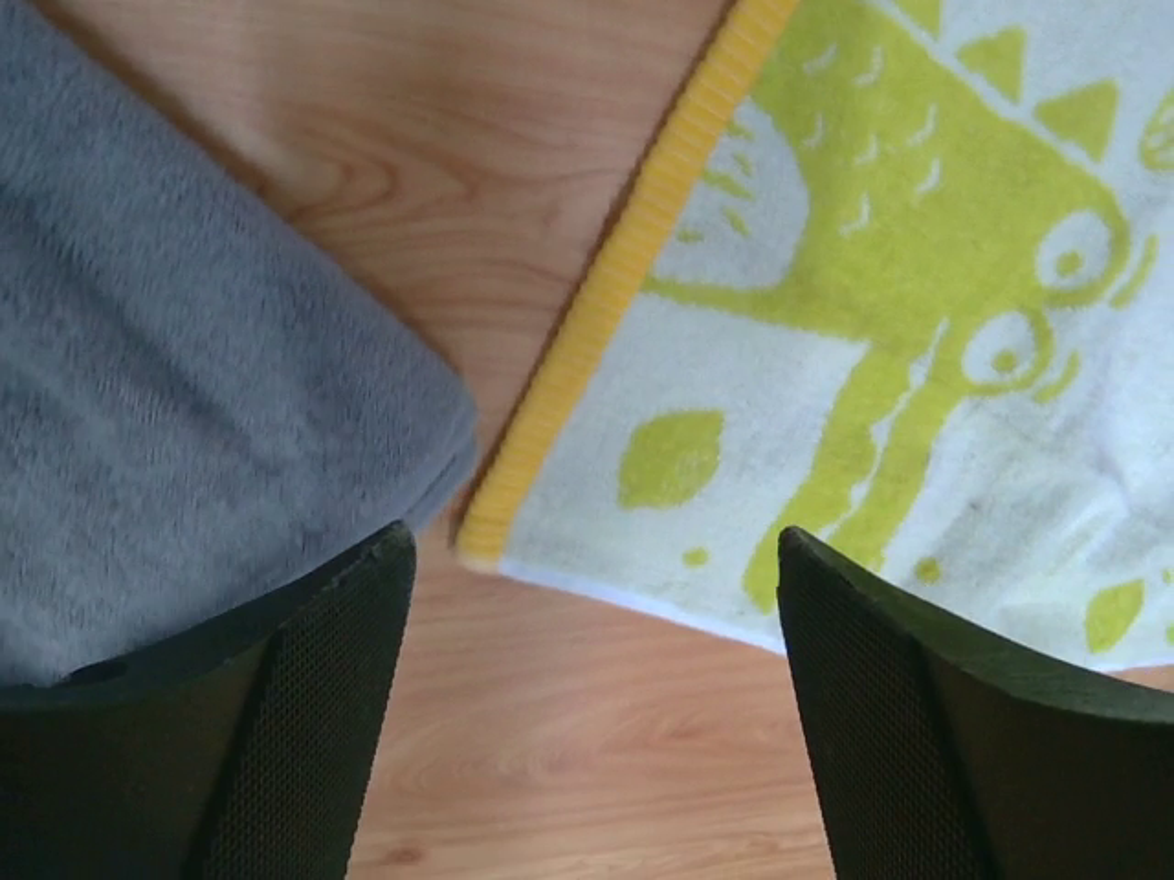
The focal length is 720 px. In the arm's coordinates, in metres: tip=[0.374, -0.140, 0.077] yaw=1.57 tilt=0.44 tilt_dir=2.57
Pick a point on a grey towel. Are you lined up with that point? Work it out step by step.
Grey towel: pixel (222, 413)
Spot straight below the gripper: (541, 415)
Error right in the image ~ -0.076 m
Error up in the image ~ 0.018 m
Image right, in the arm's axes = (cos(yaw), sin(yaw)) = (cos(1.57), sin(1.57)) = (0.001, 1.000)
Image up, in the arm's axes = (-sin(yaw), cos(yaw)) = (-1.000, 0.001)
Move = error right * image right + error up * image up = -0.076 * (0.001, 1.000) + 0.018 * (-1.000, 0.001) = (-0.018, -0.076) m
New position = tip + move = (0.374, -0.140) + (-0.018, -0.076) = (0.356, -0.216) m
Length of the move = sqrt((-0.018)**2 + (-0.076)**2) = 0.078 m
Lined up (within 0.02 m)? 0.078 >= 0.02, so no
